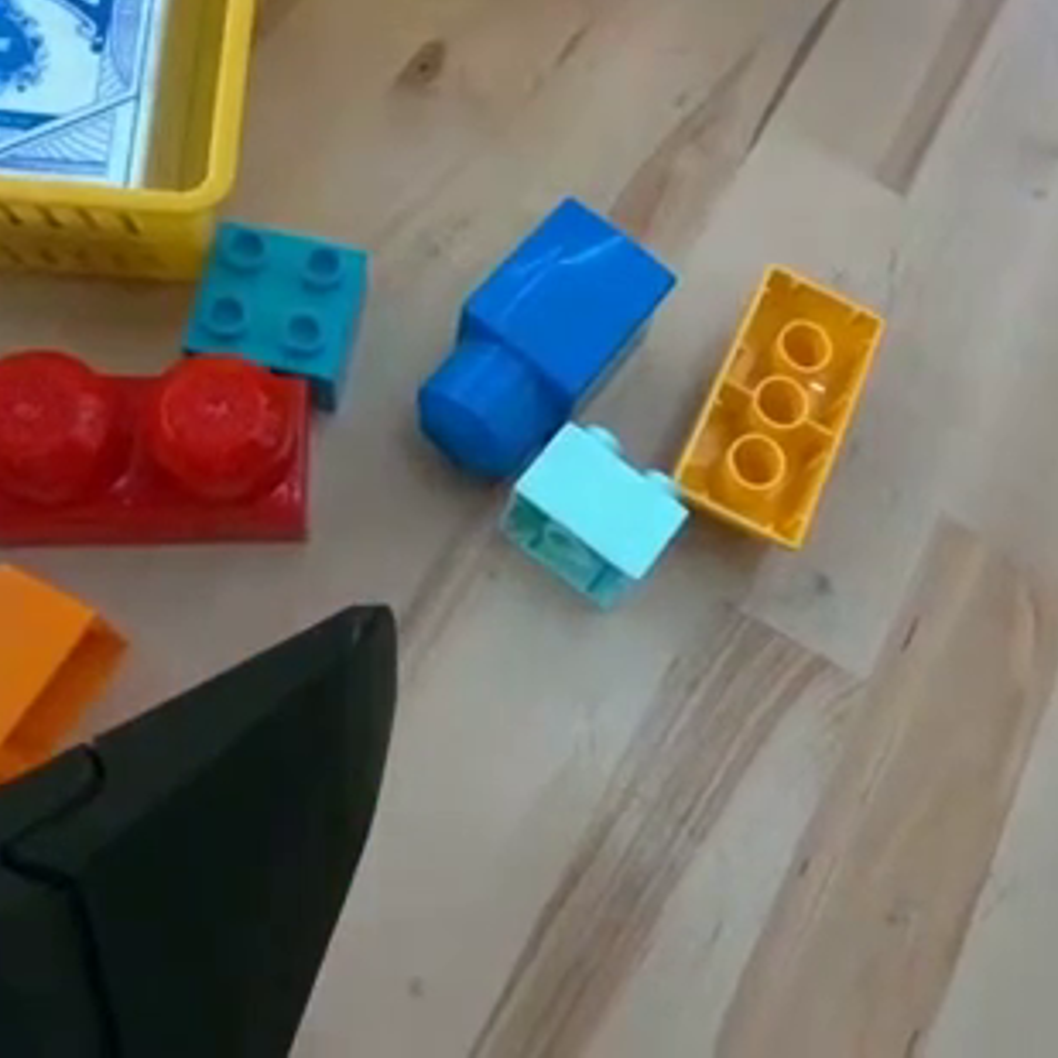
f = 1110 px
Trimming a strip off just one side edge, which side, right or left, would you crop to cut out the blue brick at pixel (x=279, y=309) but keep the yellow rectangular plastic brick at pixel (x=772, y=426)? Left.
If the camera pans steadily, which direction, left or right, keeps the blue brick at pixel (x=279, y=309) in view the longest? Left.
